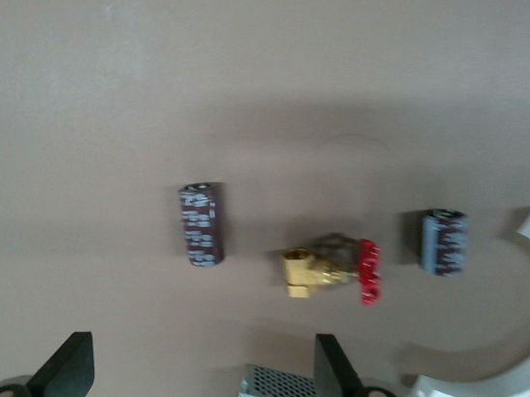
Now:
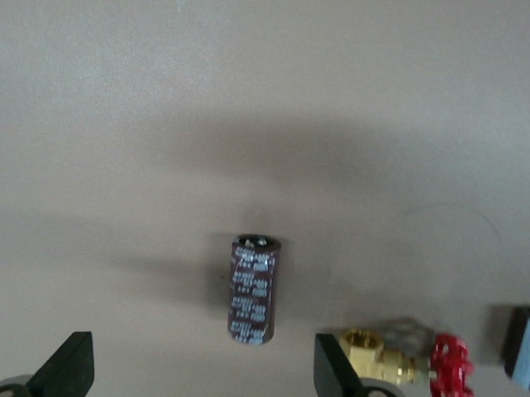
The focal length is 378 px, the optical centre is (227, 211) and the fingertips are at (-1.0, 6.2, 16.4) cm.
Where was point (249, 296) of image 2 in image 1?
[197, 228]
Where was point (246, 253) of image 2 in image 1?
[188, 195]
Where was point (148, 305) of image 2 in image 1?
[126, 253]
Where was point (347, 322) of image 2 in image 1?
[287, 243]
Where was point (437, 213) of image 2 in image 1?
[341, 144]
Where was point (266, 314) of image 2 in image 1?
[213, 240]
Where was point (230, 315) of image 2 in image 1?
[186, 246]
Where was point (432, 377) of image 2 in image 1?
[355, 276]
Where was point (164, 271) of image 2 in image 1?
[134, 222]
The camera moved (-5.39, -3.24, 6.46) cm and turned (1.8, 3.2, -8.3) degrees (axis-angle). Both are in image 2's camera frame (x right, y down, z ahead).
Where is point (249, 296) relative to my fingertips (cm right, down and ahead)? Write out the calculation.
Match in image 1: (197, 228)
Lens distortion: small
Without the rotation = (197, 228) rotated by (-1.8, -3.2, 8.3) degrees = (173, 234)
Parallax in x = 173 - 249 = -76 px
Pixels from centre = 173 - 227 = -54 px
Depth = (focal length * move right - pixels from centre * move ahead) / parallax = (378 * (-5.39) - (-54) * 6.46) / (-76) = (-2037.42 - (-348.84)) / (-76) = -1688.58 / (-76) = 22.2 cm
Right of the camera = (x - centre x) * depth / focal length = (249 - 227) * 22.2 / 378 = 1.3 cm
Down from the camera = (y - centre y) * depth / focal length = (296 - 211) * 22.2 / 378 = 5.0 cm
Offset = (right, down, depth) - fingertips = (1.3, 5.0, 22.2) - (-1.0, 6.2, 16.4) = (2.3, -1.2, 5.8) cm
Between the fingers? no
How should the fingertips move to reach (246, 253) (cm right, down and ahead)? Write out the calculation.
Match in image 1: (188, 195)
Lens distortion: small
Without the rotation = (188, 195) rotated by (-1.8, -3.2, 8.3) degrees = (169, 200)
Parallax in x = 169 - 246 = -77 px
Pixels from centre = 169 - 227 = -58 px
Depth = (focal length * move right - pixels from centre * move ahead) / parallax = (378 * (-5.39) - (-58) * 6.46) / (-77) = (-2037.42 - (-374.68)) / (-77) = -1662.74 / (-77) = 21.6 cm
Right of the camera = (x - centre x) * depth / focal length = (246 - 227) * 21.6 / 378 = 1.1 cm
Down from the camera = (y - centre y) * depth / focal length = (253 - 211) * 21.6 / 378 = 2.4 cm
Offset = (right, down, depth) - fingertips = (1.1, 2.4, 21.6) - (-1.0, 6.2, 16.4) = (2.1, -3.8, 5.2) cm
Between the fingers? no
